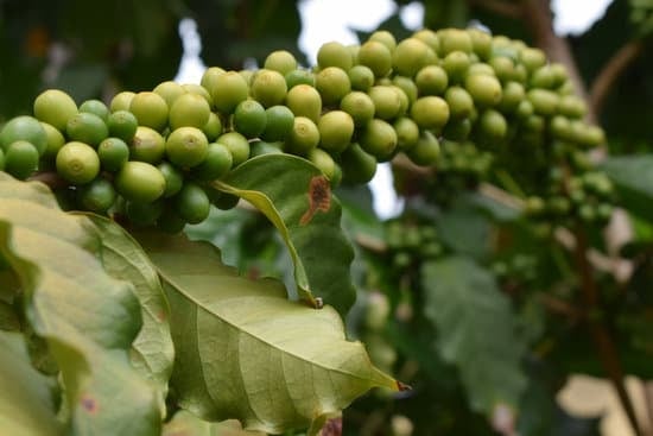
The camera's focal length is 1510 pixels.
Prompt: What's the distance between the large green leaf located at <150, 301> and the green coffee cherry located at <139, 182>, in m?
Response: 0.031 metres

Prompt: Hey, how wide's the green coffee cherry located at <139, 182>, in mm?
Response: 13 millimetres

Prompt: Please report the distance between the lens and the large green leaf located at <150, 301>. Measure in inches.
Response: 15.5 inches

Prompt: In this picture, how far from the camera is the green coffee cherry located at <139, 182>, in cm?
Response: 39.5 centimetres

